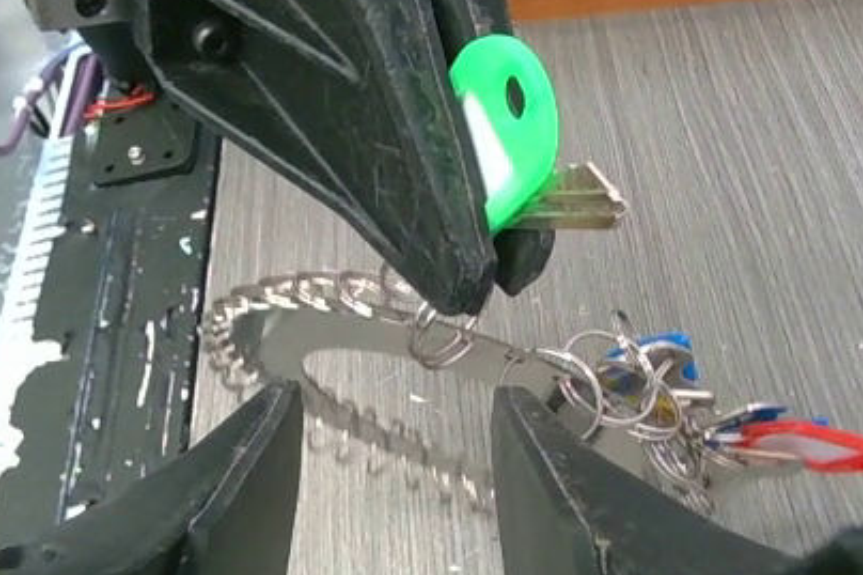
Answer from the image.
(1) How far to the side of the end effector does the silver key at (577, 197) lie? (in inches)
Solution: Right by 1.0 in.
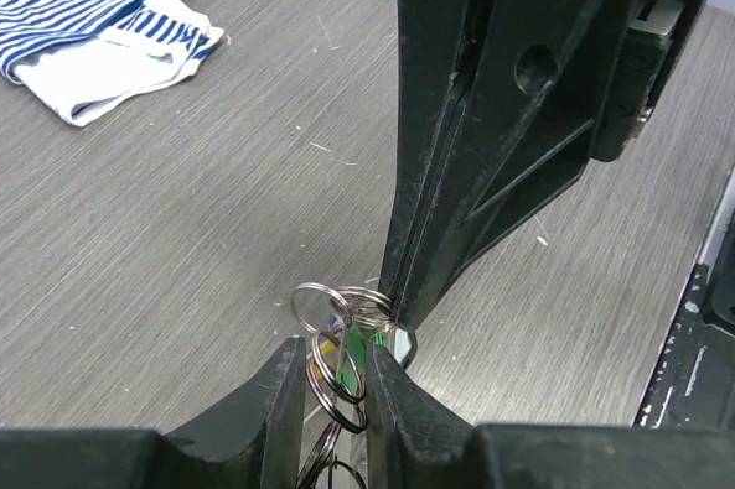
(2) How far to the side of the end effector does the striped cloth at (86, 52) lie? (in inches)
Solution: Left by 7.7 in.
